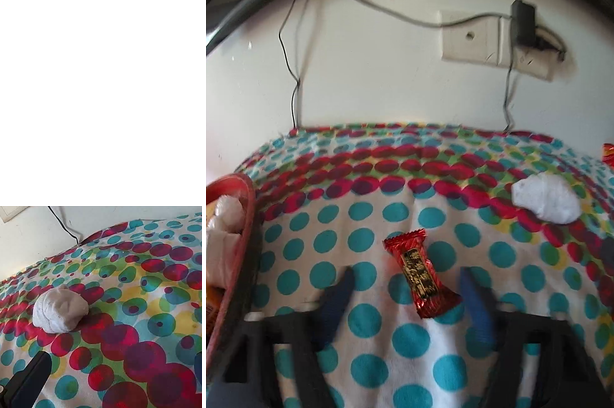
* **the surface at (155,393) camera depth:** 10.6 cm
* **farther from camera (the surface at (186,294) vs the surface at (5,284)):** The surface at (5,284)
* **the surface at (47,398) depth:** 13.8 cm
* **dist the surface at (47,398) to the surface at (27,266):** 30.1 cm
